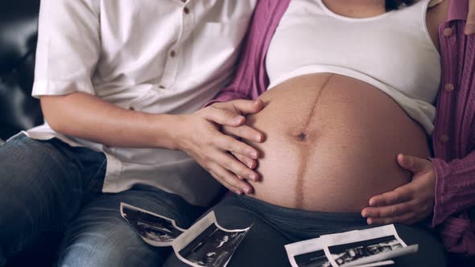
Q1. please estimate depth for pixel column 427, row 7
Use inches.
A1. 44.4 in

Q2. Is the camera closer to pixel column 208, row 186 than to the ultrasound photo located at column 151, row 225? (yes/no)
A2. No

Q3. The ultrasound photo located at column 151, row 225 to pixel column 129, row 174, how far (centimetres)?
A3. 15.9 cm

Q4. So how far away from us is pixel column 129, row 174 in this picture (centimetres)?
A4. 118.4 cm

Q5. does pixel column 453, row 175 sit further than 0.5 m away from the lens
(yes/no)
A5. Yes

